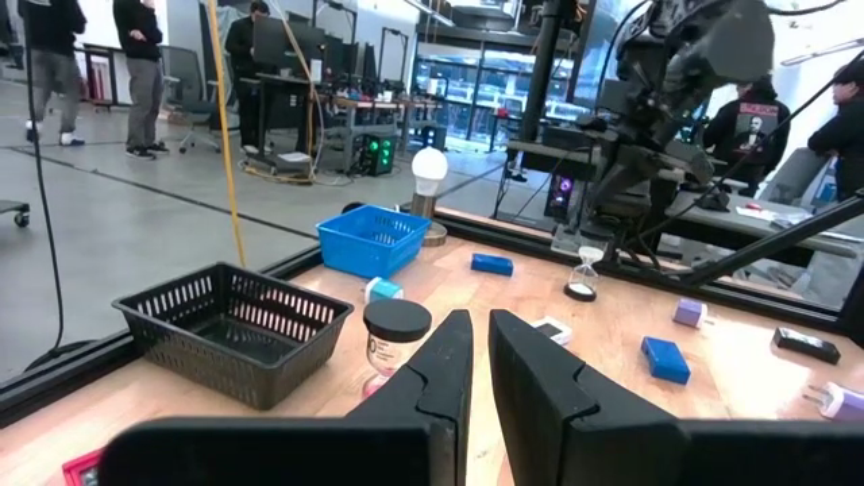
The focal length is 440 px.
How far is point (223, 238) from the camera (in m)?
2.538
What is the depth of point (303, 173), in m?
3.855
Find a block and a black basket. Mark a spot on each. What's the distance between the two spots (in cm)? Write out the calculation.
Block: pixel (667, 365), depth ≈ 44.2 cm
Black basket: pixel (238, 330), depth ≈ 41.2 cm
Gap in the image plane ≈ 42.4 cm
Depth gap = 44.2 − 41.2 = 3.0 cm
Straight-line distance = √(gap in the image plane² + depth gap²) = √(42.4² + 3.0²) = 42.5 cm
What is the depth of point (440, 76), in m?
3.851
